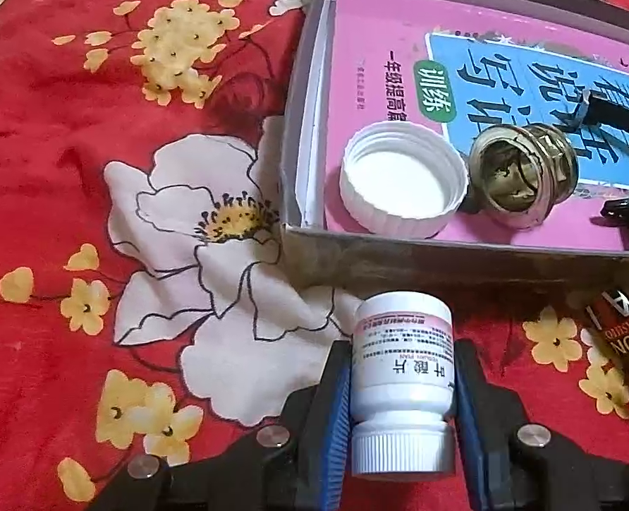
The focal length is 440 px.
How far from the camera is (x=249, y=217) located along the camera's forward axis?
0.170 metres

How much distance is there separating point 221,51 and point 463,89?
140mm

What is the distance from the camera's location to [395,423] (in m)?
0.092

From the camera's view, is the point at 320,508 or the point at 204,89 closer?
the point at 320,508

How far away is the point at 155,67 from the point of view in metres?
0.220

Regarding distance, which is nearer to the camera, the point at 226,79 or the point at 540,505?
the point at 540,505

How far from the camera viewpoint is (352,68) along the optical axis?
21.7 centimetres

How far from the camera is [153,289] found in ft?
0.495

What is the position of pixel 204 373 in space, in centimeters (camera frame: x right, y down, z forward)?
(-3.9, 4.0, 14.2)

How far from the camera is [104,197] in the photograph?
173mm

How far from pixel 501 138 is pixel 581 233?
64 mm

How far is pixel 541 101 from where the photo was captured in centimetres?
21.0

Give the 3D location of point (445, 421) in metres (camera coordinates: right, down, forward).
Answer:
(0.030, 0.040, 0.095)

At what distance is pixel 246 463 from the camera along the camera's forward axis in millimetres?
76

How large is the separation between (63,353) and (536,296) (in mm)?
196

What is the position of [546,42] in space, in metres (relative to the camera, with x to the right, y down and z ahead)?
(0.155, -0.150, 0.243)

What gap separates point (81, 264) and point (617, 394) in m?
0.232

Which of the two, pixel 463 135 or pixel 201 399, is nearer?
pixel 201 399

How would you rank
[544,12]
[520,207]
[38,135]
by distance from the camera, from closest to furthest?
1. [520,207]
2. [38,135]
3. [544,12]

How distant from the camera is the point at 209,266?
151 millimetres

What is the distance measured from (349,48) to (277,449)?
0.704 feet

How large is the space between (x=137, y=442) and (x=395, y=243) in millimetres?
112

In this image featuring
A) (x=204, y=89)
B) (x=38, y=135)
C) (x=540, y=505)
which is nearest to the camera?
(x=540, y=505)
